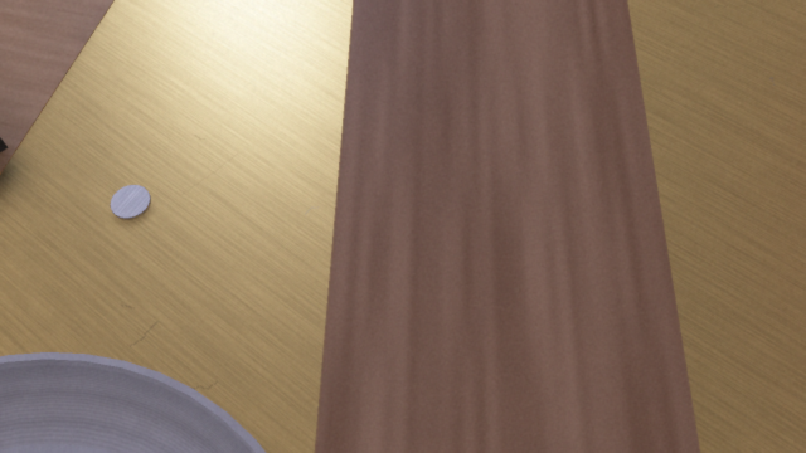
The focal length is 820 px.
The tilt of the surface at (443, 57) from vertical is 90°.
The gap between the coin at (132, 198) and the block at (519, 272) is 11.0 cm.
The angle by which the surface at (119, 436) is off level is 19°.
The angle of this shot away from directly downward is 31°.
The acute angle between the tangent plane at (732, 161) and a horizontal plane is 0°.
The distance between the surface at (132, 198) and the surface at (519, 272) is 26.0 cm.
